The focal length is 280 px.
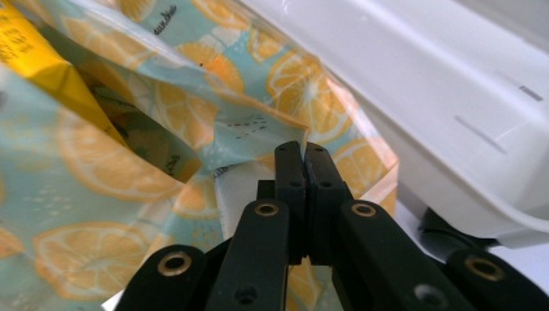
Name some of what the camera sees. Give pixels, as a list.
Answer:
- bag (253,136)

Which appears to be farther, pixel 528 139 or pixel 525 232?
pixel 528 139

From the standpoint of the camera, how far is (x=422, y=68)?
199mm

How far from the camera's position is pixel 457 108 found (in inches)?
7.21

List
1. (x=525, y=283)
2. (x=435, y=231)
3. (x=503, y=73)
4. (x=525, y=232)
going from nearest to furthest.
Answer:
(x=525, y=283) < (x=525, y=232) < (x=435, y=231) < (x=503, y=73)

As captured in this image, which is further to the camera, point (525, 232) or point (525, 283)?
point (525, 232)

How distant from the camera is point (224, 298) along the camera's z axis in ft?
0.15

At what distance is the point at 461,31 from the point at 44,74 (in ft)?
0.89

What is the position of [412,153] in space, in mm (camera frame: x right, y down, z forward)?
(65, -1, 132)

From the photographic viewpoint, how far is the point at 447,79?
195mm

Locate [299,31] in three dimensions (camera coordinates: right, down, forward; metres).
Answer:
(0.019, -0.091, 0.207)

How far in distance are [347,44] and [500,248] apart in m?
0.17

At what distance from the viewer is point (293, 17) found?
214 millimetres

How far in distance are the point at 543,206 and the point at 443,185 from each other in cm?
4.8

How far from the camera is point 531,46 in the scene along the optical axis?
0.730 feet

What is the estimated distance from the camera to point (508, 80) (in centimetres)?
20.0

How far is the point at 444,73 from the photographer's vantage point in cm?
19.8

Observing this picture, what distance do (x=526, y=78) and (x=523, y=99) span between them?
0.076 feet
